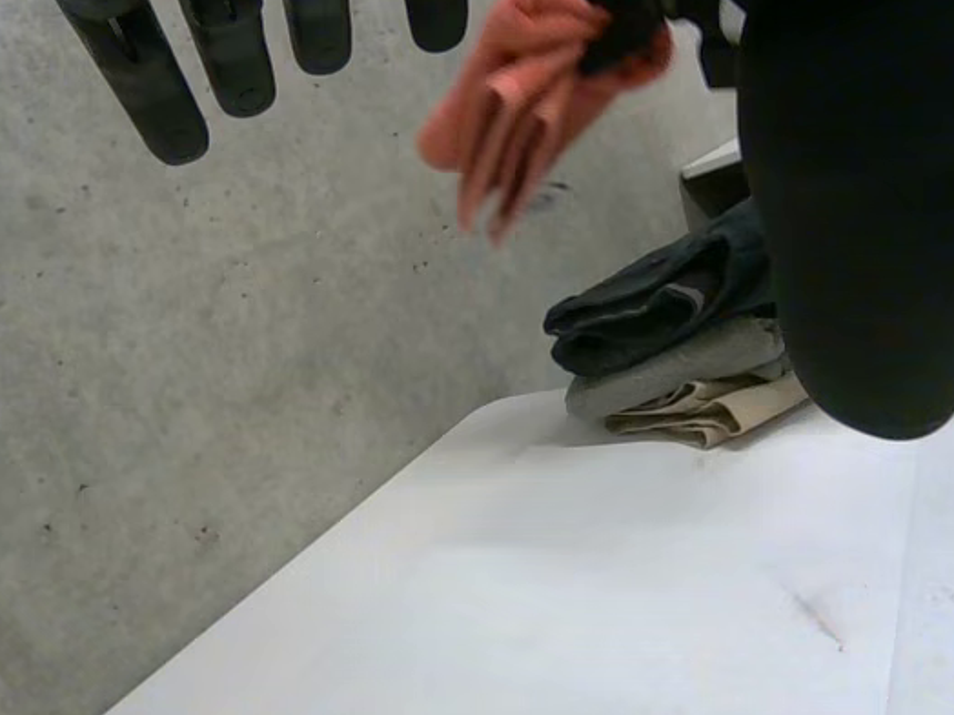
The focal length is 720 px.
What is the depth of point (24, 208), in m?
0.59
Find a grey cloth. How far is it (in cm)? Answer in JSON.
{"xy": [738, 346], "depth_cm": 55.8}
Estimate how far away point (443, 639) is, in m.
0.47
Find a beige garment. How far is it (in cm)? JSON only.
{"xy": [701, 413], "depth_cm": 59.4}
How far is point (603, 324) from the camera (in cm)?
61.8
